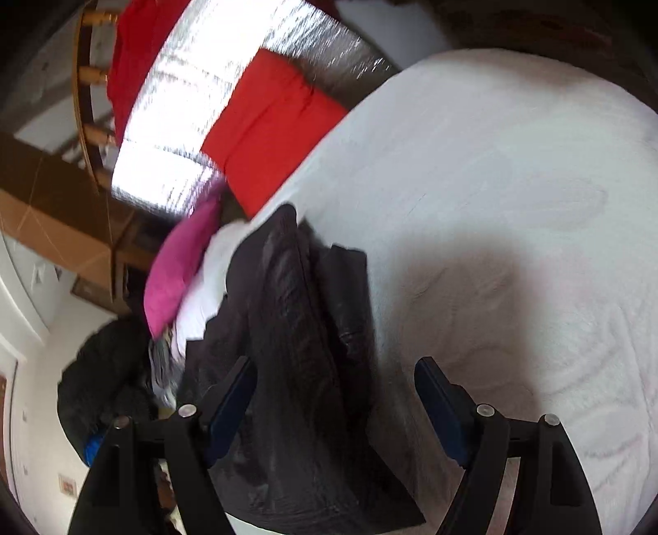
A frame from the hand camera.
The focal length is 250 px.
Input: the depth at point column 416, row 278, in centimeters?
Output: 15.1 cm.
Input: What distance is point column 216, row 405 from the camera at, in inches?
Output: 2.9 in.
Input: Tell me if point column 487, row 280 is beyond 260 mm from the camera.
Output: No.
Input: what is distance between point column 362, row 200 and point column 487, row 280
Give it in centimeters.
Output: 15.0 cm.
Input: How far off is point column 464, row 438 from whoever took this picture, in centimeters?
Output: 6.1 cm.
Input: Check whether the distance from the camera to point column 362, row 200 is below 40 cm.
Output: Yes.
